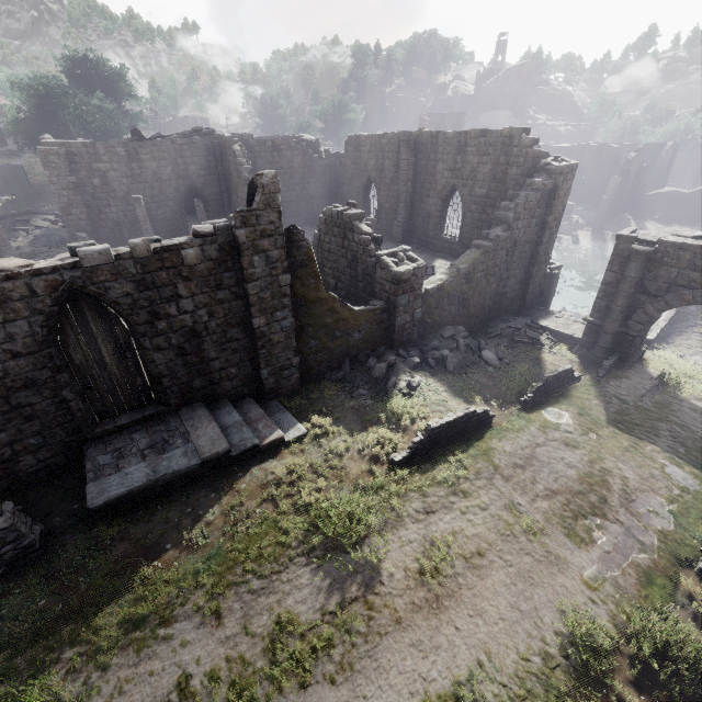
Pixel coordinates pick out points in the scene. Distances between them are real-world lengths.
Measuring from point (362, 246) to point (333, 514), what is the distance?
10513 millimetres

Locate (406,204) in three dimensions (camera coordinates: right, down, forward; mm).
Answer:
(3847, -10169, 24375)

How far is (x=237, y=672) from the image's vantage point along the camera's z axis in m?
5.70

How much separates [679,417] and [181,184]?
30173 millimetres

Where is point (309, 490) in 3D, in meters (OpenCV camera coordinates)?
(-1.03, 3.52, 8.83)

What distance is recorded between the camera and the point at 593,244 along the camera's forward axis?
39312 millimetres

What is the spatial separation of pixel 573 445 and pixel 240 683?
10000mm

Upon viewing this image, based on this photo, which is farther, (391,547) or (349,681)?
(391,547)

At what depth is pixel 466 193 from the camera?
20.6 meters

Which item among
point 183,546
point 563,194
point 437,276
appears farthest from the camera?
point 563,194

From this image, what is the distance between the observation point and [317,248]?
17625 mm

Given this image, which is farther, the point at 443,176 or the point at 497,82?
the point at 497,82

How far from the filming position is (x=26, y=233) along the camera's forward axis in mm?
25266

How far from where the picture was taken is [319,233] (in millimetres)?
16969

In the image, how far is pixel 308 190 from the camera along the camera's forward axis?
1194 inches

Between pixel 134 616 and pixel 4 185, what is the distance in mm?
46305

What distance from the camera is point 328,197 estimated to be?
31.7 m

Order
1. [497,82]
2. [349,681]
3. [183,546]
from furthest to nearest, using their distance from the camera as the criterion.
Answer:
1. [497,82]
2. [183,546]
3. [349,681]

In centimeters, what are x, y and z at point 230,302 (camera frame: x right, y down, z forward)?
(-342, -139, 1000)

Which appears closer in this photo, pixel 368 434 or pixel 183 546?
pixel 183 546

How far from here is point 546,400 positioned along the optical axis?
12.6m

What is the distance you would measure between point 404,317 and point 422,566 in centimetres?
890

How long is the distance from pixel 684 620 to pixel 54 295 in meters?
14.0
